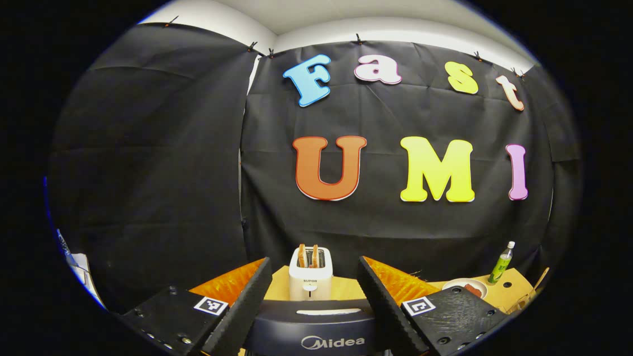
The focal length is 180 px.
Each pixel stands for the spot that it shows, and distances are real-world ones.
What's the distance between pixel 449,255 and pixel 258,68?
1492 mm
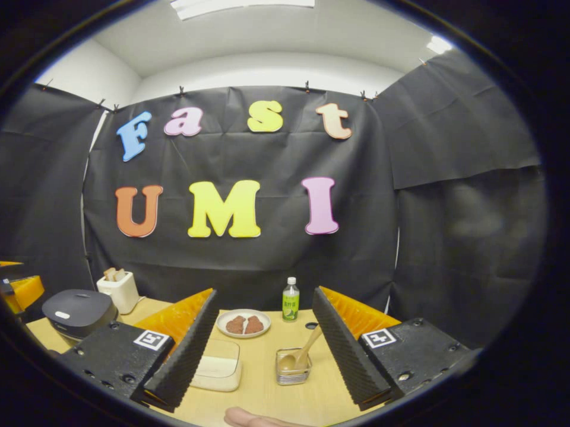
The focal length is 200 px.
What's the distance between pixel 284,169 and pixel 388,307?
1078 mm
